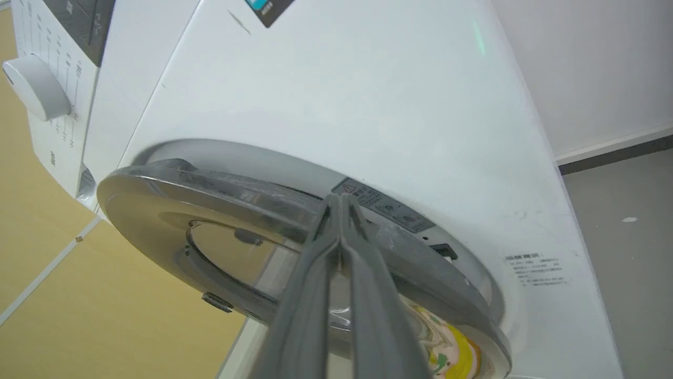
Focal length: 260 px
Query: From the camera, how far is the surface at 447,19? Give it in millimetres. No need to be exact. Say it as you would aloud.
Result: ninety-eight millimetres
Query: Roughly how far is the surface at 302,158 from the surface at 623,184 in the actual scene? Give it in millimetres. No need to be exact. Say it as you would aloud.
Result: seven hundred ninety-two millimetres
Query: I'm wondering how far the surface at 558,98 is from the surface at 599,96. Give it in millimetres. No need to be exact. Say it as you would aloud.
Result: seventy-five millimetres
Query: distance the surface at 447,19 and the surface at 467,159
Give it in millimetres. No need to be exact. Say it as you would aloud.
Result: sixty-seven millimetres
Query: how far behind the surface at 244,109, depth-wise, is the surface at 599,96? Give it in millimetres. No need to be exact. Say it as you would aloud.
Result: three hundred fifty-two millimetres
